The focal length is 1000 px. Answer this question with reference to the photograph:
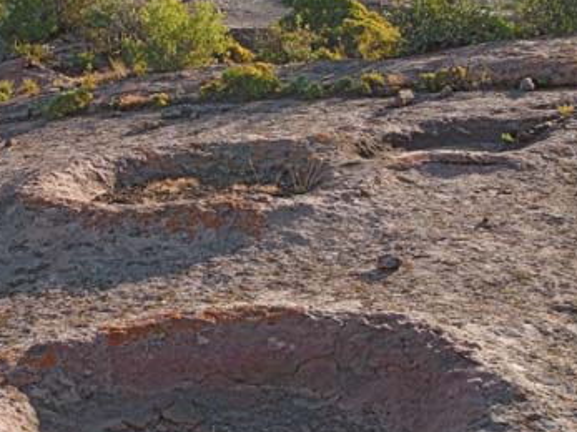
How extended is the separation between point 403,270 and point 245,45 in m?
13.7

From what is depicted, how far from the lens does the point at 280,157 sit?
1017 centimetres

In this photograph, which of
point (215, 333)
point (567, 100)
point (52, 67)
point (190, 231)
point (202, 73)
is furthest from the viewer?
point (52, 67)

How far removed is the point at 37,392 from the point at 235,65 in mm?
9484

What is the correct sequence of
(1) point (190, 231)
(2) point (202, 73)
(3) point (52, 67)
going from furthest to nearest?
(3) point (52, 67) > (2) point (202, 73) > (1) point (190, 231)

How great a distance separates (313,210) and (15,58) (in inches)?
454

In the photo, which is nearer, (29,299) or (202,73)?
(29,299)

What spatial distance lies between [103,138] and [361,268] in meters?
5.01

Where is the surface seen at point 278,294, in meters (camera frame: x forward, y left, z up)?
(7.31, 0.07, -0.58)

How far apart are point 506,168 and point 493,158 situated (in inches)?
9.1

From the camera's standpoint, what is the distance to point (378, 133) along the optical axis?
10.6 m

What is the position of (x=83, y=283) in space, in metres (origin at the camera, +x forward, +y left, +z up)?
(7.85, 1.62, -0.53)

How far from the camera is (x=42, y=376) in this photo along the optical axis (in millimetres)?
6440

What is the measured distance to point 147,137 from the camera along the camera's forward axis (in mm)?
11434

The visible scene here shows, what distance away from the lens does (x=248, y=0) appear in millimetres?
25359

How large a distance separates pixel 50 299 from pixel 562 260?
3889 millimetres

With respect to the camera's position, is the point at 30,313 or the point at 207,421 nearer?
the point at 207,421

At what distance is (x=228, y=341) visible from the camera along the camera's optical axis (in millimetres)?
6694

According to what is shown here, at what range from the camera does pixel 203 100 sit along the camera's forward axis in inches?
516

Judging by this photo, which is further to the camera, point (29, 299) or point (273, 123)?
point (273, 123)

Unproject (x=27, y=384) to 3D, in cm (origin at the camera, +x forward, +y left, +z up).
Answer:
(636, 168, -109)

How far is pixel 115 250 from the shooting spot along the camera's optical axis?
830 cm

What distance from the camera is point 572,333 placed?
6516 millimetres
